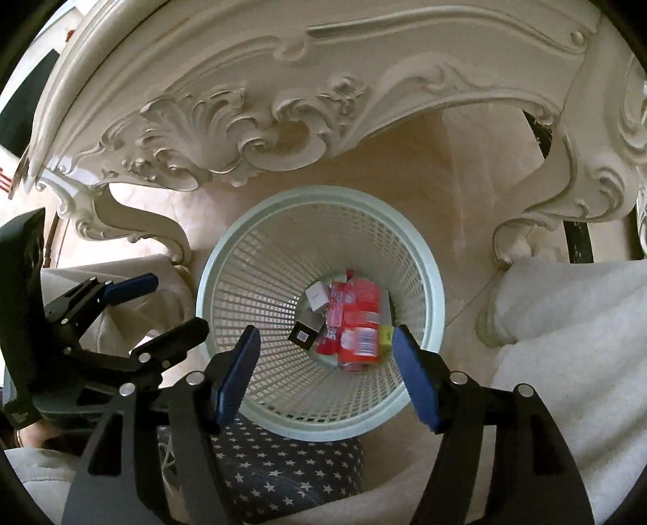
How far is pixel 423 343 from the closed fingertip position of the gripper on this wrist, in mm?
108

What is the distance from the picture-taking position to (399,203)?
458 mm

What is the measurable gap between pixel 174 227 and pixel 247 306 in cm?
32.0

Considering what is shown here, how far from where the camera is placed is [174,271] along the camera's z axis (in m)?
0.503

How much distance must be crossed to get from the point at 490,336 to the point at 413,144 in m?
0.418

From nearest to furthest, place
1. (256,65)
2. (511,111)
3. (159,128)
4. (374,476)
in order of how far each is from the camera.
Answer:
(256,65)
(159,128)
(374,476)
(511,111)

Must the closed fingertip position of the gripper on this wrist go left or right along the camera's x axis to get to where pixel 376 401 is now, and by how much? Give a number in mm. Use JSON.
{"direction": "right", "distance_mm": 43}

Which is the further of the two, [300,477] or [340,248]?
[340,248]

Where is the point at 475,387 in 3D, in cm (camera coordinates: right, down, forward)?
(5.1, 4.2, 6.7)

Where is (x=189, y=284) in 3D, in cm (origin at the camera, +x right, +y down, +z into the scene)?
(-34.2, 4.7, 54.8)

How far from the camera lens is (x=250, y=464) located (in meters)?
0.160

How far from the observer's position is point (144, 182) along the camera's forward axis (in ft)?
0.735

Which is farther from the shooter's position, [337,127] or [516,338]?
[516,338]

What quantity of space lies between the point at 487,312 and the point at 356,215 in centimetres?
26.3

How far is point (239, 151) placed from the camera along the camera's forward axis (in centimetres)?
17.6

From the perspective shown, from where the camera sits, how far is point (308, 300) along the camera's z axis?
44.3 cm

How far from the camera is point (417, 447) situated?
1.116ft

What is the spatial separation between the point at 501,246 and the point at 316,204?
309 mm

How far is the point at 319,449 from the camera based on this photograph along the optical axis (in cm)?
20.6

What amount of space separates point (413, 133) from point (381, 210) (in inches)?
15.15

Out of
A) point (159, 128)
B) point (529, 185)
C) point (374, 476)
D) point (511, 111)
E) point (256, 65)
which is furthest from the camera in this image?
point (511, 111)

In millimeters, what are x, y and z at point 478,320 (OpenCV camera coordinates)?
(258, 93, 361)

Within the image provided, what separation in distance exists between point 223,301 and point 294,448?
0.186 meters

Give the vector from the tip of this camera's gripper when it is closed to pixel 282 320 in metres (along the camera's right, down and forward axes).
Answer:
(-0.076, 0.054, 0.270)

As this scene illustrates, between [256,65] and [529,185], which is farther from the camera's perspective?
[529,185]

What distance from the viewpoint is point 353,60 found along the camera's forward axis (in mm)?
107

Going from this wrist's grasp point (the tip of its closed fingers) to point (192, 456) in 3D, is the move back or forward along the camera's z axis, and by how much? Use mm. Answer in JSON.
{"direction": "back", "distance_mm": 89}
